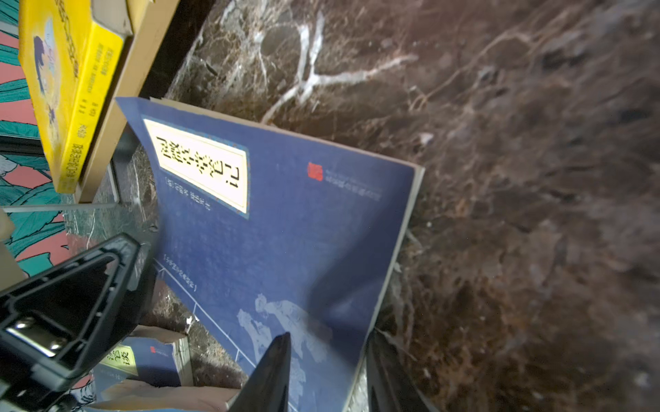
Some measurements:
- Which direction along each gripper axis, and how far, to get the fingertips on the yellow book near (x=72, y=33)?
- 5.9 in left / 4.6 in up / 4.4 in forward
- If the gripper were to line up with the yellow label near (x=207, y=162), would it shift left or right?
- left
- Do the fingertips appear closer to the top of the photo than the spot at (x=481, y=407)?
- yes
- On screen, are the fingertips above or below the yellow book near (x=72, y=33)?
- below
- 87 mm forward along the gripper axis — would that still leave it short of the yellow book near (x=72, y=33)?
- yes
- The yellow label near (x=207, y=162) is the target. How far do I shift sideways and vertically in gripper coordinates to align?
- 2.5 in left / 2.1 in up
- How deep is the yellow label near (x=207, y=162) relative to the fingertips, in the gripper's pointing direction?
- 2.6 in
